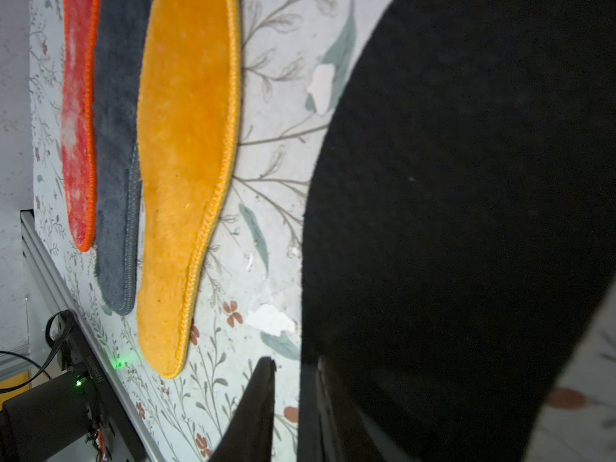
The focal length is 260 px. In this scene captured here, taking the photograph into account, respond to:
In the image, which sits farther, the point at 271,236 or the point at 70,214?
the point at 70,214

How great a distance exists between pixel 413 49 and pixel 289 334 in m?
0.112

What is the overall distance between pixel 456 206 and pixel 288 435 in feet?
0.416

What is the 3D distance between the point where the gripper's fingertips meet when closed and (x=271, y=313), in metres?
0.034

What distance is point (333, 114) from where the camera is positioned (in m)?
0.093

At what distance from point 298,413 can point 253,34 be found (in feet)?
0.536

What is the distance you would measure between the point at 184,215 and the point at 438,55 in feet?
0.431

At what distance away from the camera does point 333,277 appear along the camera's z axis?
4.01 inches

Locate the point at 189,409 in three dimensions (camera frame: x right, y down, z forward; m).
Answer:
(-0.084, 0.118, 0.180)

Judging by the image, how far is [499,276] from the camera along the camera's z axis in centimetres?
7.5

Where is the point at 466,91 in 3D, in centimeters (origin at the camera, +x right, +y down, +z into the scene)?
(4.3, -3.5, 7.2)

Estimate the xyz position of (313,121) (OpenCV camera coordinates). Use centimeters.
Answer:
(0.2, -4.0, 10.1)

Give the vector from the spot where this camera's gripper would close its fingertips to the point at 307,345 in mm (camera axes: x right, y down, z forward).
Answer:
(4, -2, 18)

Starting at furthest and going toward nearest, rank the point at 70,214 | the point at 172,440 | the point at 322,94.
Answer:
the point at 70,214, the point at 172,440, the point at 322,94

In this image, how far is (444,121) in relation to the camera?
0.076 m

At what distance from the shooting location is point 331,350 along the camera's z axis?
107 mm

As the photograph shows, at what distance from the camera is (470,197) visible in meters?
0.075

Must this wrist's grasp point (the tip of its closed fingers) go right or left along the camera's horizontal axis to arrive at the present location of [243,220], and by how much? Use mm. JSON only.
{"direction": "left", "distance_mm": 28}

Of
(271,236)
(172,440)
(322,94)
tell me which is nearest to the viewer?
(322,94)

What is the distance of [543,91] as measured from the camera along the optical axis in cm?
6.4

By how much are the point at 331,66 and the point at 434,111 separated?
4.1cm

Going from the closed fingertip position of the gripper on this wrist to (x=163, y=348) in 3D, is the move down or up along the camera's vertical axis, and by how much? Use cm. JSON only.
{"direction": "down", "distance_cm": 2.6}

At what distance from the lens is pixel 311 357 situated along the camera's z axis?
0.113 m

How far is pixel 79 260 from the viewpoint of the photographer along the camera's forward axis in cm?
26.8

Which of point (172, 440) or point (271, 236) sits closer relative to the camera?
point (271, 236)

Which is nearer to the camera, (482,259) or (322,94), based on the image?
(482,259)

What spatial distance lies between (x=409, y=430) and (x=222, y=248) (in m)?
0.110
